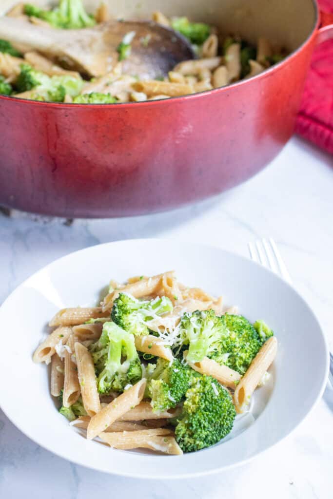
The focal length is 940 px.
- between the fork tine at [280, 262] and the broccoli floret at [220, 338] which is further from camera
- The fork tine is farther.
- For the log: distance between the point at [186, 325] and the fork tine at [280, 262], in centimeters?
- About 13.6 centimeters, straight-line.
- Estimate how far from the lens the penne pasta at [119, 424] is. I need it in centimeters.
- 57.7 centimeters, roughly.
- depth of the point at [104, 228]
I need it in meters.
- Around 0.787 meters.
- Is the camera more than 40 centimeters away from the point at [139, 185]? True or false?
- true
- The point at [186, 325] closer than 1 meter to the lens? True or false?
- true
